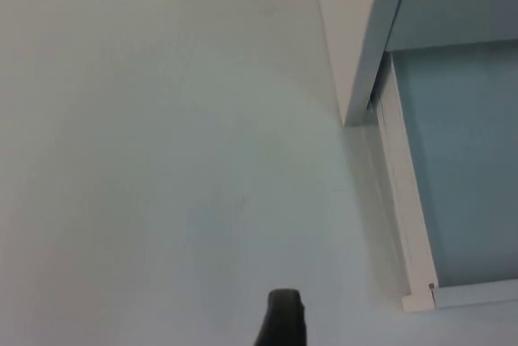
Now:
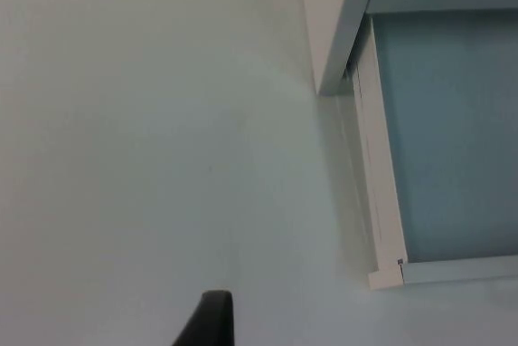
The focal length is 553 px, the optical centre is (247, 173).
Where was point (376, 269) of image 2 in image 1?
[409, 293]
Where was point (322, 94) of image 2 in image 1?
[347, 125]
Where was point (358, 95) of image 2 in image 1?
[382, 125]
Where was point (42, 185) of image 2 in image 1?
[88, 222]
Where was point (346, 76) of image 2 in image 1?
[370, 108]
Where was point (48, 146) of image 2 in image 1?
[93, 185]
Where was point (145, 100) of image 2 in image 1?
[181, 138]
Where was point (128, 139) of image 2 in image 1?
[166, 176]
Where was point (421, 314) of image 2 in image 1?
[455, 336]
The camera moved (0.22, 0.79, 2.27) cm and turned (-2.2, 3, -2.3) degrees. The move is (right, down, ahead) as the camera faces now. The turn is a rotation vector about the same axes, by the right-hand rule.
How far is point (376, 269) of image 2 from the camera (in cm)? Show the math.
In image 1: (409, 293)
Lens distortion: small
Without the rotation = (409, 293) rotated by (2.2, -3, 2.3) degrees = (373, 275)
Shift in y = 275 − 269 = 6 px, too small to triangulate
Depth by eye ≈ 39.0 cm
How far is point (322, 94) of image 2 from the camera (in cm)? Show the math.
In image 1: (347, 125)
Lens distortion: small
Without the rotation = (347, 125) rotated by (2.2, -3, 2.3) degrees = (320, 107)
Shift in y = 107 − 94 = 13 px
Pixels from centre = 107 − 173 = -66 px
Depth = (focal length × move down − pixels from centre × move ahead) / shift = (553 × 0.79 − (-66) × 2.27) / 13 = (436.87 − (-149.82)) / 13 = 586.69 / 13 = 45.1 cm
